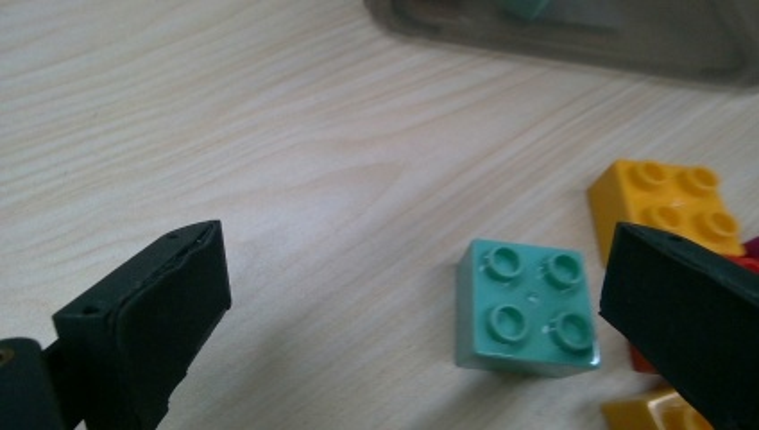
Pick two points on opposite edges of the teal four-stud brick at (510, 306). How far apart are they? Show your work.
Actual size: about 3.4 cm
Edges: (456, 303), (590, 312)
Size in the image = sqrt((590 - 456)^2 + (312 - 303)^2) = 134 px
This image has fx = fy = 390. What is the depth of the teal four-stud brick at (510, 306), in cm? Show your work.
Depth = focal length * actual size / size in the image = 390 * 3.4 / 134 = 9.9 cm
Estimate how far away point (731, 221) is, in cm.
11.4
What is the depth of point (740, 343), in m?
0.061
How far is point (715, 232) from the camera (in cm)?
11.2
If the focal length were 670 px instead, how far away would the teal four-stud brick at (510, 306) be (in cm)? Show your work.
Depth = focal length * actual size / size in the image = 670 * 3.4 / 134 = 17.0 cm
